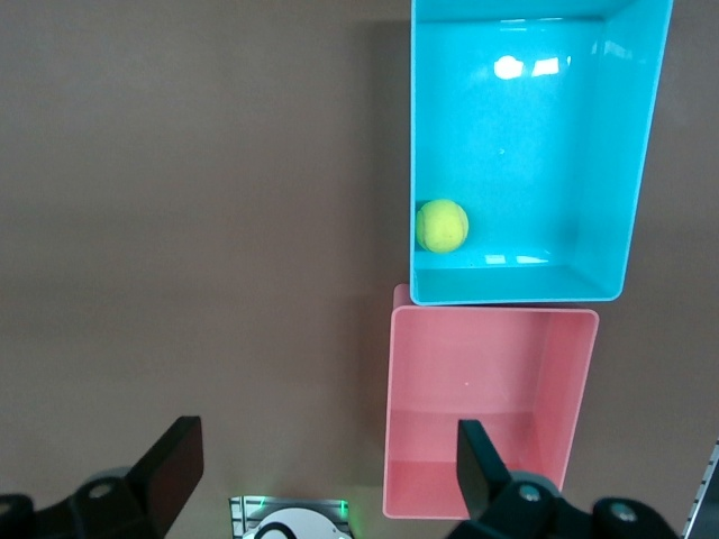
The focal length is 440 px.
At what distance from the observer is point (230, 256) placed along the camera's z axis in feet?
1.896

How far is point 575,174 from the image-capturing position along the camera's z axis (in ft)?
1.776

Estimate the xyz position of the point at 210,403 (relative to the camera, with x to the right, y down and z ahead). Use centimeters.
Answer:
(-22.8, 19.9, 65.1)

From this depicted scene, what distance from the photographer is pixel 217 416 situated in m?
0.658

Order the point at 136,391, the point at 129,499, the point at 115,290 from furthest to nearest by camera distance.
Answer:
1. the point at 136,391
2. the point at 115,290
3. the point at 129,499

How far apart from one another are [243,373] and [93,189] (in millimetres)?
317

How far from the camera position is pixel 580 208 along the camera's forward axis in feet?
1.807

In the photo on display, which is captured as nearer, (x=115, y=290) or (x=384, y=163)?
(x=384, y=163)

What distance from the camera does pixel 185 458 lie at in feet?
0.446

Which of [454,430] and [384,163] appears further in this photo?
[454,430]

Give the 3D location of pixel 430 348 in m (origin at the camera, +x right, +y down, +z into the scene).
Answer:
(0.097, 0.110, 0.618)

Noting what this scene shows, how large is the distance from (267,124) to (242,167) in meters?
0.063

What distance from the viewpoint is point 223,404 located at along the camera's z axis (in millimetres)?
651

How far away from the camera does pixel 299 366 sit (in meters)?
0.629

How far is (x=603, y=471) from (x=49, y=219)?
0.887 meters

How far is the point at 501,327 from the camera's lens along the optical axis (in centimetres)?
60.7

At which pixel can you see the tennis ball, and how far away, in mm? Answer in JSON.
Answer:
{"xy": [442, 226], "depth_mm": 510}

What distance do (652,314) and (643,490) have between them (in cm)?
31.1
